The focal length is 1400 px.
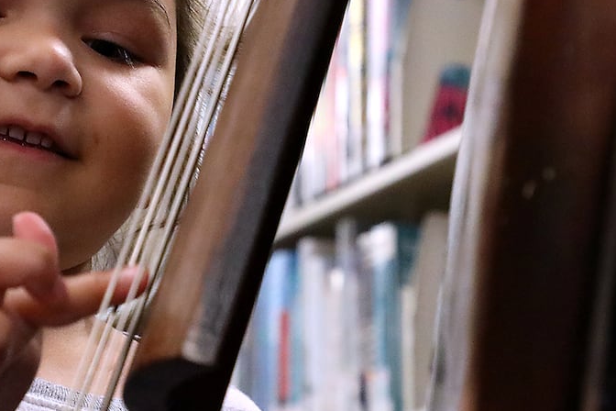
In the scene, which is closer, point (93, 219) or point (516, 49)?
point (516, 49)

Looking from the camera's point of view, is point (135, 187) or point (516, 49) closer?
point (516, 49)

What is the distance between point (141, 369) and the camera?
0.35 meters

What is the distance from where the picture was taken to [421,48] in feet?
5.85

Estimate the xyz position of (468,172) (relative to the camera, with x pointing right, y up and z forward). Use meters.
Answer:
(0.04, 0.01, 0.36)

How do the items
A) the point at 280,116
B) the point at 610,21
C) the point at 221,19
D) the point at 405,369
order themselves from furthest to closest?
1. the point at 405,369
2. the point at 221,19
3. the point at 280,116
4. the point at 610,21

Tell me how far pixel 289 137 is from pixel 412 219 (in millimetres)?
1539

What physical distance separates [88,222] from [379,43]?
1062 millimetres

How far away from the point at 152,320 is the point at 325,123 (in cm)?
161

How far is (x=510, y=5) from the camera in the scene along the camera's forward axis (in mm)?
356

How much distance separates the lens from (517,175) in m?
0.33

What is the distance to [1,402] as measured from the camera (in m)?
0.49

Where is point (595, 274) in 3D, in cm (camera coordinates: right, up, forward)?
(6, -2, 31)

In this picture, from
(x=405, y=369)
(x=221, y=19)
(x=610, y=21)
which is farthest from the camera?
(x=405, y=369)

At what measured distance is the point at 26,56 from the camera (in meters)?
0.74

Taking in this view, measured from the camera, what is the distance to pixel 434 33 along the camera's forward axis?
1.79m

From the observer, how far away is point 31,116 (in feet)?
2.47

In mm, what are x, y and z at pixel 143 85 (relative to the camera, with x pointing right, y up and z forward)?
(-97, 70, 826)

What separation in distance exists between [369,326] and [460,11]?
417mm

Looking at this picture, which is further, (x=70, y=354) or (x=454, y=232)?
(x=70, y=354)

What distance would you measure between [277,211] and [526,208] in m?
0.07

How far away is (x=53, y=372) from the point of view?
804 mm

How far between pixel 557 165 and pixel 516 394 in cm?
5
